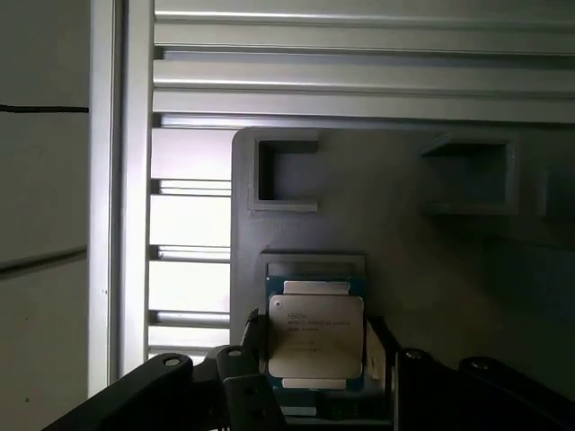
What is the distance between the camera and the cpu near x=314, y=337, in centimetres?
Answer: 15.7
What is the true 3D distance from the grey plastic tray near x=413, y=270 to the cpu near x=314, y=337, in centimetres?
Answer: 8.0
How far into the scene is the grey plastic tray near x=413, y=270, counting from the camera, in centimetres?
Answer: 20.3
